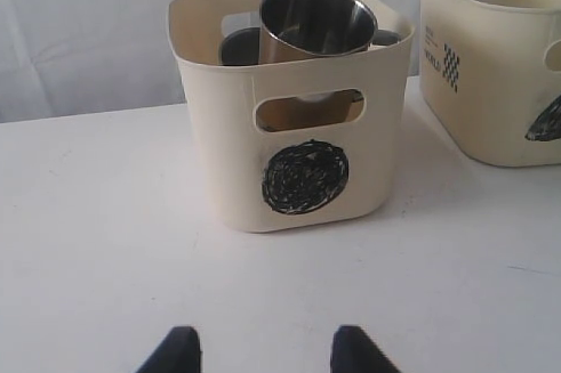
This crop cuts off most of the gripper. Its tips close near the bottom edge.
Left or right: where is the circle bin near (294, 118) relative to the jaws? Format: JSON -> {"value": "right"}
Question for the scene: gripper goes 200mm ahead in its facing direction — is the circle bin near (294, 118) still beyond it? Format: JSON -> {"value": true}
